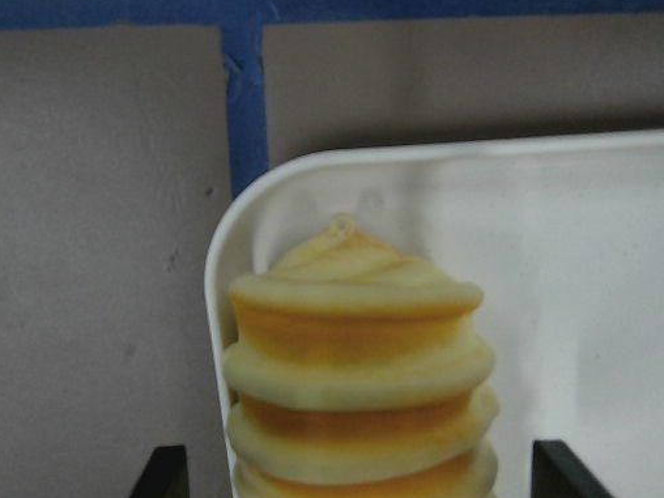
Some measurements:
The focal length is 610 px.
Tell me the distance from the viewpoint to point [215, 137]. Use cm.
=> I'd estimate 15.3 cm.
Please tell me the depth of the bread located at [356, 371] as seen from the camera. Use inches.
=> Its depth is about 5.0 in.
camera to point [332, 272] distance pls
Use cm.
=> Maybe 13.5 cm.
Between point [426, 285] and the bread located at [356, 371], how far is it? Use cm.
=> It comes to 2.5 cm.
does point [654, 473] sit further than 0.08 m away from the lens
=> yes
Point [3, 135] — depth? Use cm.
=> 15.3 cm, roughly.
